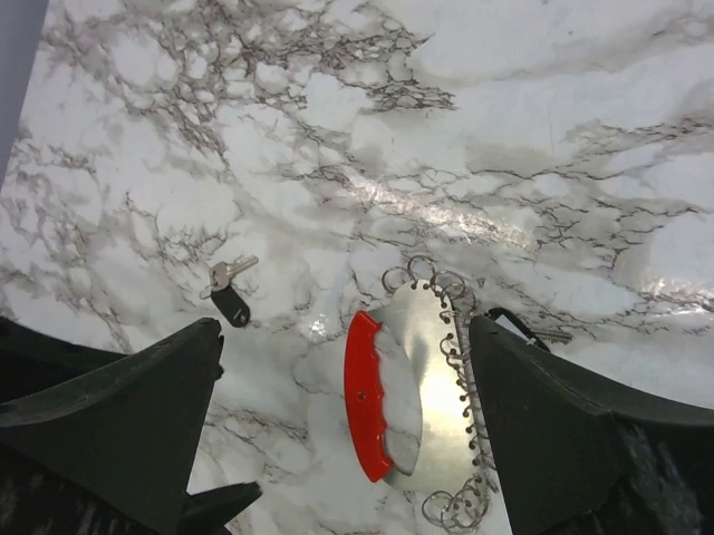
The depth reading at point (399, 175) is 31.0 cm.
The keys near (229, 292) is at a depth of 37.4 cm.
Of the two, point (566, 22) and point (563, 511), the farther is point (566, 22).
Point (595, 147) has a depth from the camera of 25.4 cm.
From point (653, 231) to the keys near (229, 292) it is 30.8 cm.
